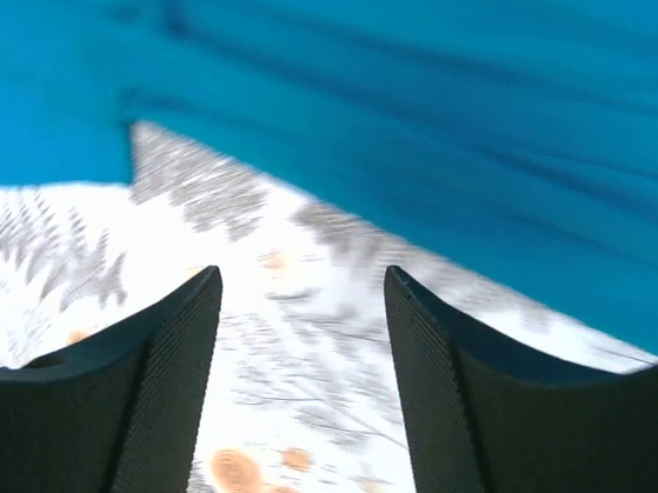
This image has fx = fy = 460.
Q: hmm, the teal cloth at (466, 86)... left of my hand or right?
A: Right
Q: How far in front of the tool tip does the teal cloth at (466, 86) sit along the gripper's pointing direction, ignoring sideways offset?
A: 10.3cm
